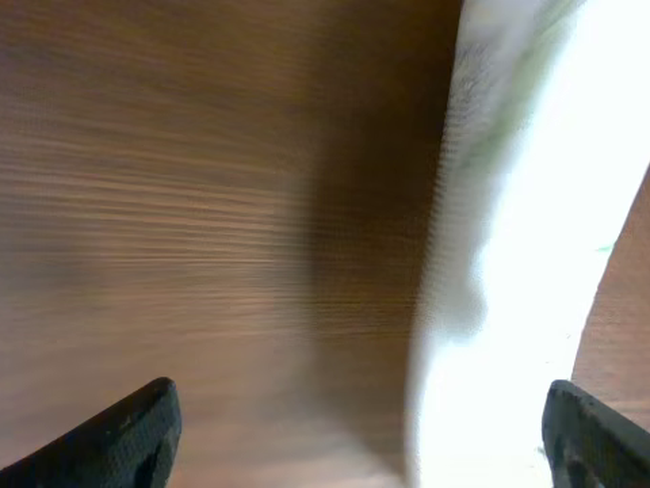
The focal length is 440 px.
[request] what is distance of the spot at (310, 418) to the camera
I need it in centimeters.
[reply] 15.5 cm.
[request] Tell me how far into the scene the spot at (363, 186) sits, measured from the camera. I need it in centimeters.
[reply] 13.1 cm.
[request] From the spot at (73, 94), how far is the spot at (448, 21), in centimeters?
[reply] 9.9 cm.
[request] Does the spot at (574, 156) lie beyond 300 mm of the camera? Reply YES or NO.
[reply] NO.
